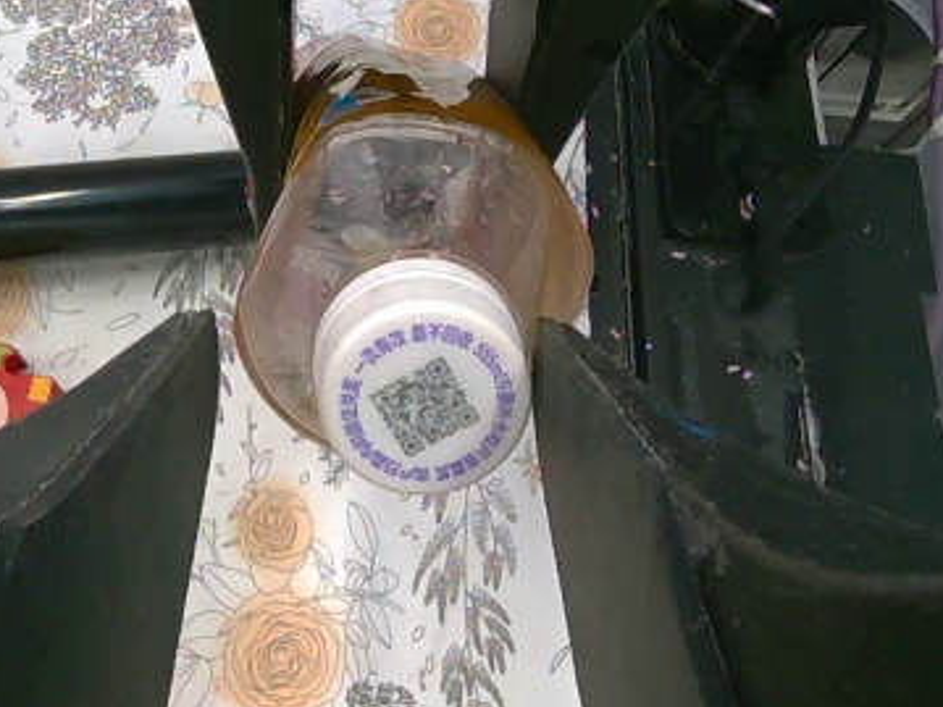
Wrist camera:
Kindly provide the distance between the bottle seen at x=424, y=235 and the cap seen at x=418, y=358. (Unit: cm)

Estimated: 3.2 cm.

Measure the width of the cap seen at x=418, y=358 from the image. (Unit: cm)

Close to 2.9 cm.

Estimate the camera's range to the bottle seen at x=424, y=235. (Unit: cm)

16.6 cm from the camera.

